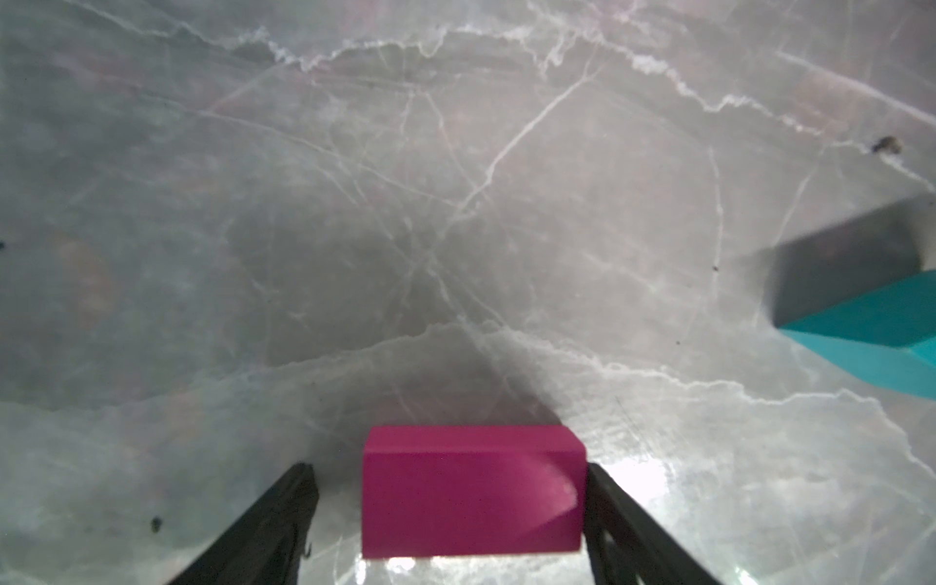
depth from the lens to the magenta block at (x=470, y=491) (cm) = 8.3
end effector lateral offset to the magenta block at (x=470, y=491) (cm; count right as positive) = 0.4
